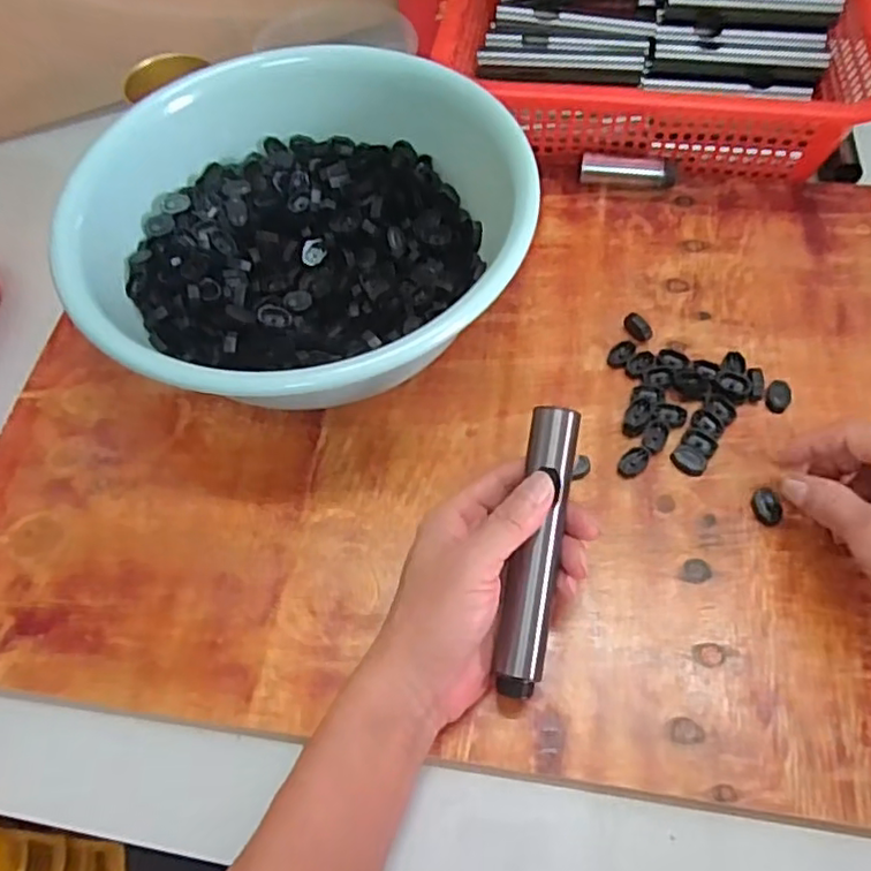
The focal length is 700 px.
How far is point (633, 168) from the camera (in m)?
0.548
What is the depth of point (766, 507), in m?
0.414
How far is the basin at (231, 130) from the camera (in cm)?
48.5
